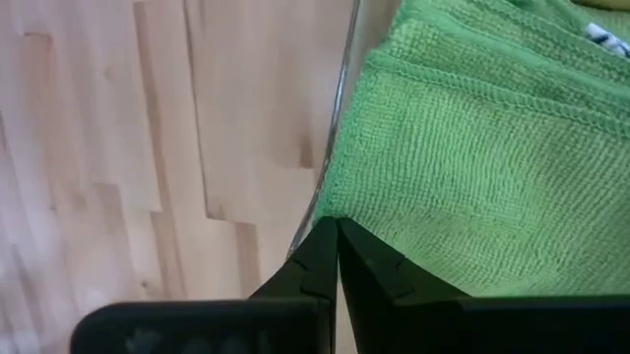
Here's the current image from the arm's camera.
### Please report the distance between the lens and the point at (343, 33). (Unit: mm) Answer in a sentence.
The point at (343, 33) has a depth from the camera of 181 mm.

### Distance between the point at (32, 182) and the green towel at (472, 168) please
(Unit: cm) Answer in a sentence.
The vector from the point at (32, 182) to the green towel at (472, 168) has a length of 37.8 cm.

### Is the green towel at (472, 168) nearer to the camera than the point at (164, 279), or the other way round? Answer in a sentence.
Measured from the camera, the closer of the point at (164, 279) and the green towel at (472, 168) is the green towel at (472, 168).

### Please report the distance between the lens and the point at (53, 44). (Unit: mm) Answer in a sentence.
The distance between the lens and the point at (53, 44) is 254 mm.

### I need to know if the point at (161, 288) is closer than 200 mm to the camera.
no

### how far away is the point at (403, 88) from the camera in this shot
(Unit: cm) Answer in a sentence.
The point at (403, 88) sits 13.7 cm from the camera.

